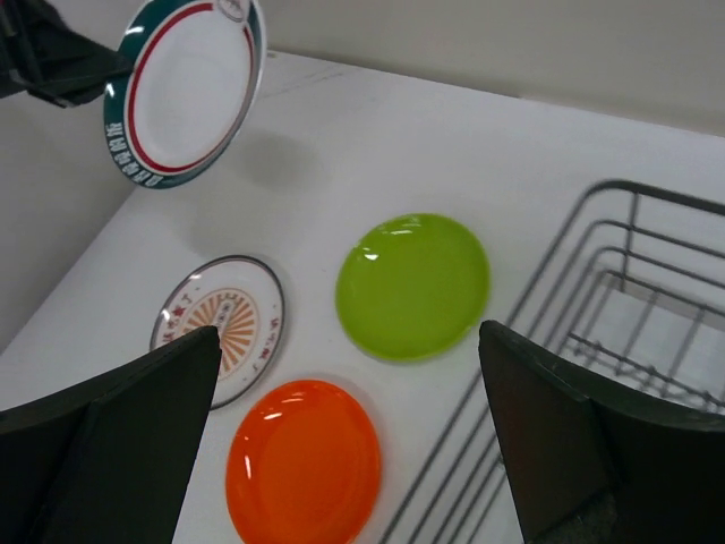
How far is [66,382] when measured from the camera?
56.8cm

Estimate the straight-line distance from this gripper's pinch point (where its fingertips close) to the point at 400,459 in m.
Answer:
0.264

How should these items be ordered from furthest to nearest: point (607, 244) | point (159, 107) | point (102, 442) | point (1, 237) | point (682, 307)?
point (1, 237)
point (159, 107)
point (607, 244)
point (682, 307)
point (102, 442)

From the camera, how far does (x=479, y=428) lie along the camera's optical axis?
14.19 inches

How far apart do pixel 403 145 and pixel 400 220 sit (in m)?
0.113

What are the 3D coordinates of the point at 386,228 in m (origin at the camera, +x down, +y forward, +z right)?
(-0.049, 0.467, 0.023)

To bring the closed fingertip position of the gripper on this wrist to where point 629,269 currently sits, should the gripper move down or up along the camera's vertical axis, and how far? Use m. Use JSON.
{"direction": "up", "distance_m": 0.024}

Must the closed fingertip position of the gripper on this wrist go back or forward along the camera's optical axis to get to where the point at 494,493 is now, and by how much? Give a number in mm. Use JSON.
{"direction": "forward", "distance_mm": 187}

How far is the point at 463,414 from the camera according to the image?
37.0 centimetres

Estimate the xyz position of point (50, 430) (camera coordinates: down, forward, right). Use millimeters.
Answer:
(25, 70, -50)

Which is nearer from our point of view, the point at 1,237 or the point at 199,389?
the point at 199,389

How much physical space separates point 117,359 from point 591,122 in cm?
60.1

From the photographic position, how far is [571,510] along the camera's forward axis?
8.3 cm

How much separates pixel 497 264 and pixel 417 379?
0.129 m

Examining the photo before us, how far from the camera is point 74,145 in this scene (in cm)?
64.9

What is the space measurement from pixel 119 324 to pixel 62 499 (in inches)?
22.48

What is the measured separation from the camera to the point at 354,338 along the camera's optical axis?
424 mm

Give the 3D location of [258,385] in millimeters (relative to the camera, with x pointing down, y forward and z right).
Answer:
(113, 456, -108)

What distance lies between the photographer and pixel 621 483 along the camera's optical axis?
0.066m

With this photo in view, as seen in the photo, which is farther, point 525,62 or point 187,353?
point 525,62

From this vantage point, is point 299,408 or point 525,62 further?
point 525,62

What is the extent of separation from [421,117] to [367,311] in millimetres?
250

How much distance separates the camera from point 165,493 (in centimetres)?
10.8

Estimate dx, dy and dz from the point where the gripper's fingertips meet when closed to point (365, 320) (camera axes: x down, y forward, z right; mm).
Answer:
(24, 285, 6)

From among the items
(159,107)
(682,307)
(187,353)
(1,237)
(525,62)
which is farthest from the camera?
(1,237)

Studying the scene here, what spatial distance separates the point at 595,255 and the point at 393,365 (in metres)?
0.201

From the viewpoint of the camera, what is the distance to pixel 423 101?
21.32 inches
